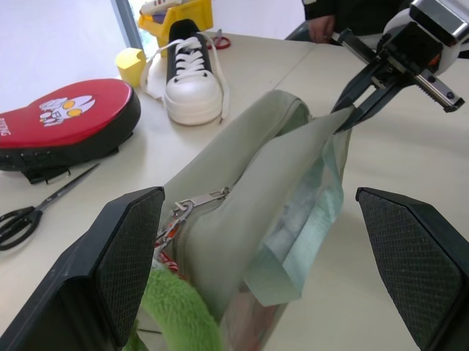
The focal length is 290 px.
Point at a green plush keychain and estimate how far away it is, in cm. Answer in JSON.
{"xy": [171, 301], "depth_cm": 11.5}
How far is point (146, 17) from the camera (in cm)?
69.9
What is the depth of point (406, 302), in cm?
7.4
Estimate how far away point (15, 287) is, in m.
0.31
